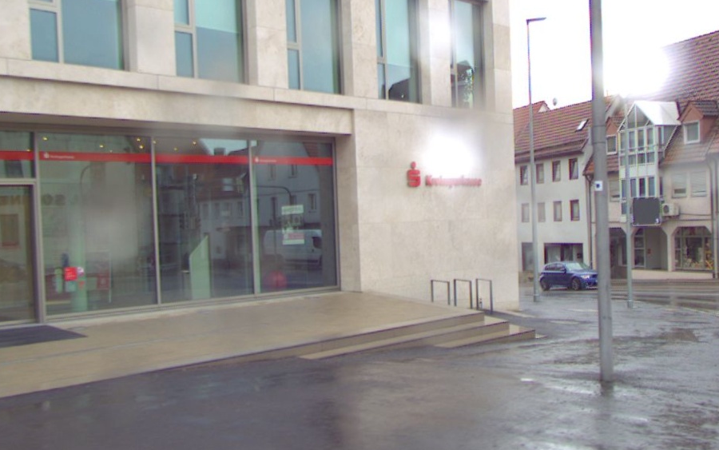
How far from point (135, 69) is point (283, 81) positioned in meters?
3.45

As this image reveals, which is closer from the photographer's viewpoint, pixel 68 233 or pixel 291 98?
pixel 291 98

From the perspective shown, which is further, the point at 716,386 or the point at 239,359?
the point at 239,359

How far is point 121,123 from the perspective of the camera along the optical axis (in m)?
14.8

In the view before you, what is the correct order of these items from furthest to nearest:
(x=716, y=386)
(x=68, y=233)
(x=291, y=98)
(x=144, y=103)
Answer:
1. (x=68, y=233)
2. (x=291, y=98)
3. (x=144, y=103)
4. (x=716, y=386)

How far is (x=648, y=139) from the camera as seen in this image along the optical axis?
4817cm

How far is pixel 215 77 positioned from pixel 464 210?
810cm

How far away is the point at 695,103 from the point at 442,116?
3146 cm

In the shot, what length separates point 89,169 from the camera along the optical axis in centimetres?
4454

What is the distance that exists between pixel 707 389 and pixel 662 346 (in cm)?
355

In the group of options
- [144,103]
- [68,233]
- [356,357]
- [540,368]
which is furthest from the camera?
[68,233]

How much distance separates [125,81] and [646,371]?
9.54 meters

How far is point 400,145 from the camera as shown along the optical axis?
19.0m

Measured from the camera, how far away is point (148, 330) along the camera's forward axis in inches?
489

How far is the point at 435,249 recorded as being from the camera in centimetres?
1981

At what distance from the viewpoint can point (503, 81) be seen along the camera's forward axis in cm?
2200

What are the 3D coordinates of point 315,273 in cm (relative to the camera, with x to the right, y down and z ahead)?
(-101, 107, 1788)

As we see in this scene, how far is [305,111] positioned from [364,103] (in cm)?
175

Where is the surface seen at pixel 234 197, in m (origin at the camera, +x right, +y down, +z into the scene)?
(-10.60, -2.21, 66.50)

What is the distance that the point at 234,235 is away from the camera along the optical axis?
2632 inches

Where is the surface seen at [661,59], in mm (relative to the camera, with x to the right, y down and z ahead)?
(19888, -10514, 54318)

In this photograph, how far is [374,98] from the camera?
18.3m

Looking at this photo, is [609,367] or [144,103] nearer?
[609,367]
